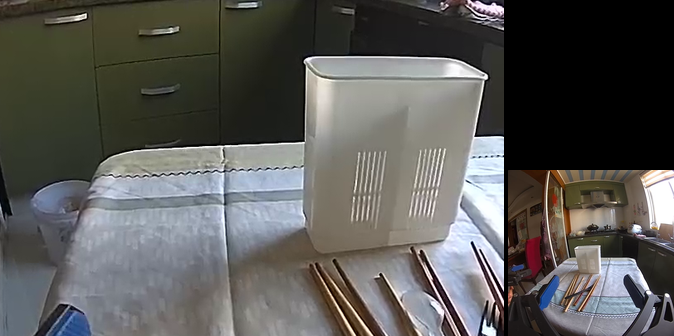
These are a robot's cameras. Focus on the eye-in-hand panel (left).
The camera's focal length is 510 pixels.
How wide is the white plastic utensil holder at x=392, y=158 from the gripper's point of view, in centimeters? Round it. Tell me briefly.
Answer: Probably around 14 cm.
